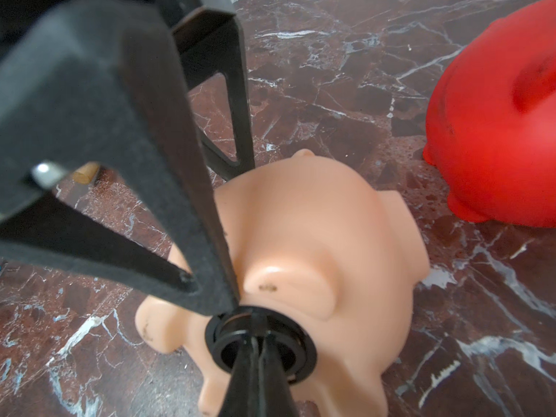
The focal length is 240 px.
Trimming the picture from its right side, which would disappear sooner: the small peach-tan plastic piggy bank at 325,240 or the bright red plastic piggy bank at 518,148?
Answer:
the bright red plastic piggy bank
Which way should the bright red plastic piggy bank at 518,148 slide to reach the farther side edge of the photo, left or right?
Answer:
left
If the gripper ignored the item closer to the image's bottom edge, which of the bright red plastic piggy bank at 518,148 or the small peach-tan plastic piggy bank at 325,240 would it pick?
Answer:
the bright red plastic piggy bank
